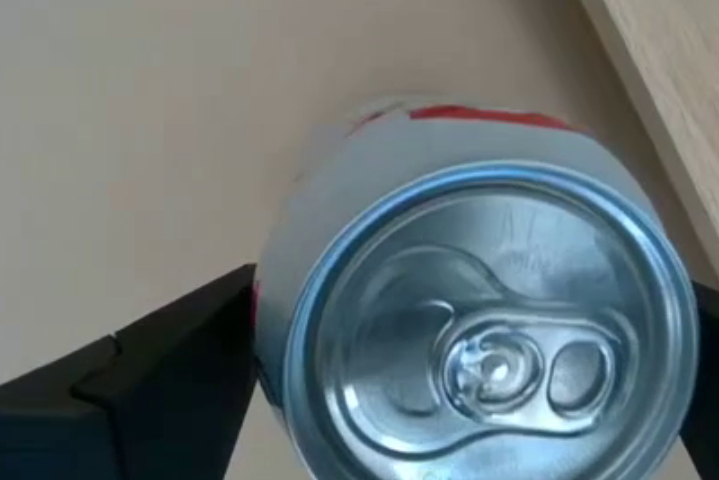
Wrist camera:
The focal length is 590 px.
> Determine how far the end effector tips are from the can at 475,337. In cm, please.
2.9 centimetres.
